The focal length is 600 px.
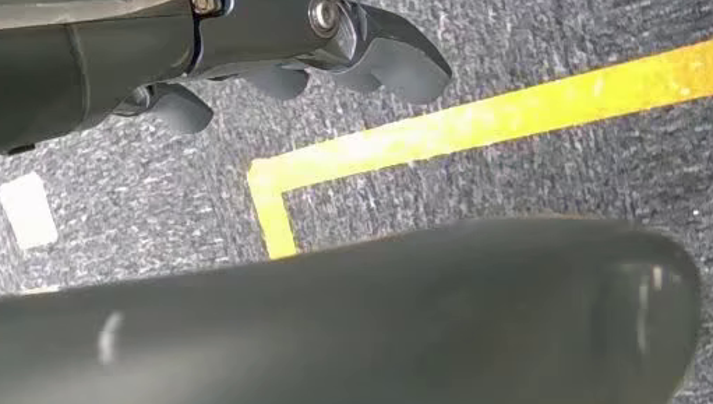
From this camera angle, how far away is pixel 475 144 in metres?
0.648

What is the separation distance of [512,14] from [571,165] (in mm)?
156

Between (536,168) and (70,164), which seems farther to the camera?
(70,164)

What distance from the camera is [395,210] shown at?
0.696m

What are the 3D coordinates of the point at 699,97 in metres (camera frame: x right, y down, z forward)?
(0.294, -0.089, 0.563)

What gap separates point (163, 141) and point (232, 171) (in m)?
0.117

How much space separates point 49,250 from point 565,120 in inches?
32.16

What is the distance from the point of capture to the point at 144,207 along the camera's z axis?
2.805 ft

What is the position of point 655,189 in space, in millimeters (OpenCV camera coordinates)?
(272, -10, 589)

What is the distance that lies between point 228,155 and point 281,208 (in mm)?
101

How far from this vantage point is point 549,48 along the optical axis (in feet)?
1.980

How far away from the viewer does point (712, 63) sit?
0.555 meters

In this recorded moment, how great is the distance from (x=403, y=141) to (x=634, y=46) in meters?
0.231

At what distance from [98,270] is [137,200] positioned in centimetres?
16.1

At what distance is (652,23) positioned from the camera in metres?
0.567

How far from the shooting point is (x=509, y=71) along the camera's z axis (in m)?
0.621

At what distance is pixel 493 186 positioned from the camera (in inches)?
25.48

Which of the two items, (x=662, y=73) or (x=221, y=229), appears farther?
(x=221, y=229)

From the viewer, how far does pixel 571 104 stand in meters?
0.604

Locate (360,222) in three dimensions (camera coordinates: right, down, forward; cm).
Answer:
(0.3, 2.6, 71.8)
